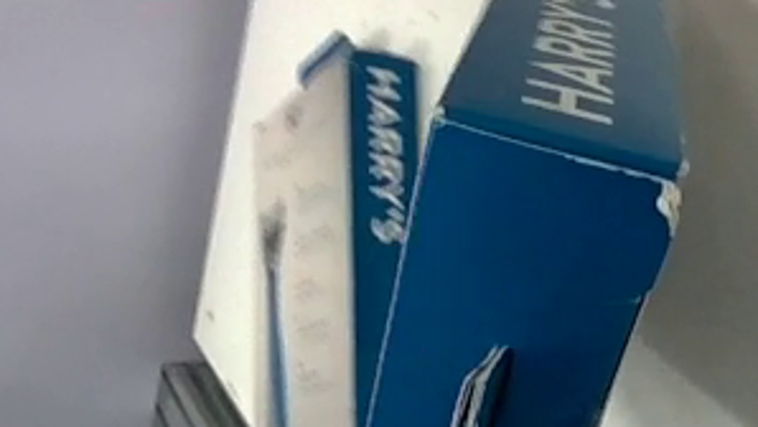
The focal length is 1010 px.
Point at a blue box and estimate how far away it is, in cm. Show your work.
Location: (548, 196)
Opposite edges: (409, 212), (661, 264)
Size in pixels = √((661 - 409)² + (264 - 212)²) = 257 px
Physical size ≈ 3.3 cm
Distance from the camera = focal length × physical size / size in pixels = 1010 × 3.3 / 257 = 13.0 cm
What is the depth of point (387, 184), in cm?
41.4
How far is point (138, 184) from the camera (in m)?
0.67
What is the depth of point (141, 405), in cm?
73.9
